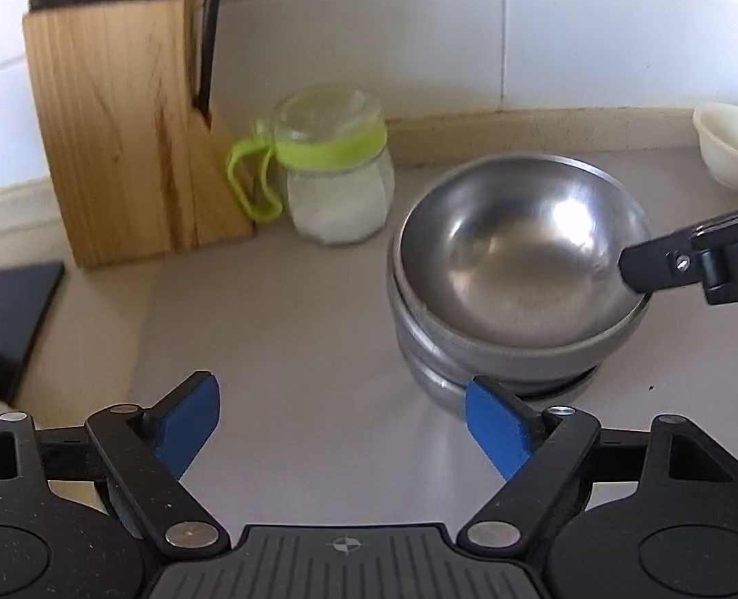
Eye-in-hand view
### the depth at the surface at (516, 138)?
43.4 cm

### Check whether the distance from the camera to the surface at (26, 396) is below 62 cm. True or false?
true

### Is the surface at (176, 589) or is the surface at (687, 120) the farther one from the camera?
the surface at (687, 120)

